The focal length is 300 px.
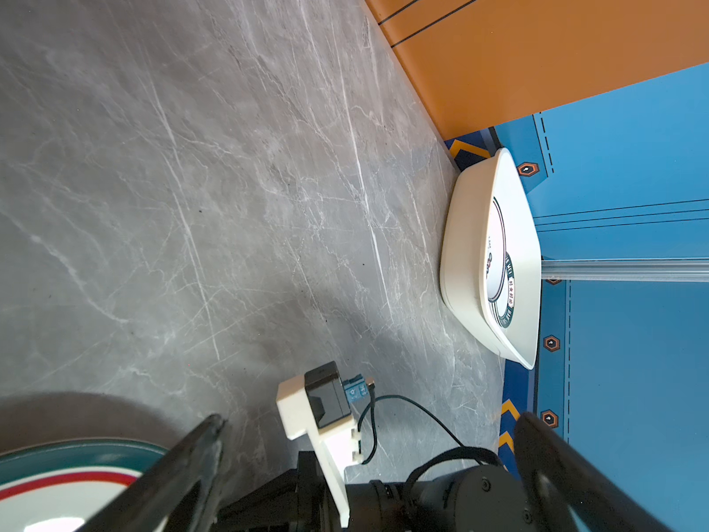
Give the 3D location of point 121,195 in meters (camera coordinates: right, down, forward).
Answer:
(-0.144, -0.041, 0.193)

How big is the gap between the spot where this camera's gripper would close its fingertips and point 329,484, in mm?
140

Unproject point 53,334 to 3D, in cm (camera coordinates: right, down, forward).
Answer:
(-16.2, 3.4, 17.2)

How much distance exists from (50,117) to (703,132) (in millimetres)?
766

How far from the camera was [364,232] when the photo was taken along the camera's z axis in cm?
36.9

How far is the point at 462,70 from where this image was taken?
0.455 m

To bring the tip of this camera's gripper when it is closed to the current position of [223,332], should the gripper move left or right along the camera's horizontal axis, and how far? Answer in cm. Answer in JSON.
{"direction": "left", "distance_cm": 10.6}

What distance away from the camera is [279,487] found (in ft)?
0.739

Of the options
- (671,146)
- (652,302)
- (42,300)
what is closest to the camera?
(42,300)

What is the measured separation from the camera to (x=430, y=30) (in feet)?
1.362

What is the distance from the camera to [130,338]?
0.646ft

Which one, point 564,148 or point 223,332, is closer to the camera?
point 223,332

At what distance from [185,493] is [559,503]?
97 mm

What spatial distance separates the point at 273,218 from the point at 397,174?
0.725 ft

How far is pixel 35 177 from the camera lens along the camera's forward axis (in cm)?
16.6

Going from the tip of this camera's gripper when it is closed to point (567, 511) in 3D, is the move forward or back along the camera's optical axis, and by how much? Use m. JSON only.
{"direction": "back", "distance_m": 0.017}

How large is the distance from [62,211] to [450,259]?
45.7 cm

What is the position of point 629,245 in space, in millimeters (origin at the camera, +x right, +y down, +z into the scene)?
(712, -49, 726)

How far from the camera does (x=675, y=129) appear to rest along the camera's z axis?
17.32 inches

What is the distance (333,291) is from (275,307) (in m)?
0.074

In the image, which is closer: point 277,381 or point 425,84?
point 277,381

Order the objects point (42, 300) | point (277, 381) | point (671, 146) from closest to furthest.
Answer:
point (42, 300) → point (277, 381) → point (671, 146)

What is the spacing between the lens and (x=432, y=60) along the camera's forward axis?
45.5cm

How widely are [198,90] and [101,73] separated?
5.6 centimetres

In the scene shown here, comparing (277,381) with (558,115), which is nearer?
(277,381)

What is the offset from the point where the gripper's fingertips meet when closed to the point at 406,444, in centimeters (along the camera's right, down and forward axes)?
(7.2, 19.6, 34.3)

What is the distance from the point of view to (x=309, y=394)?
201mm
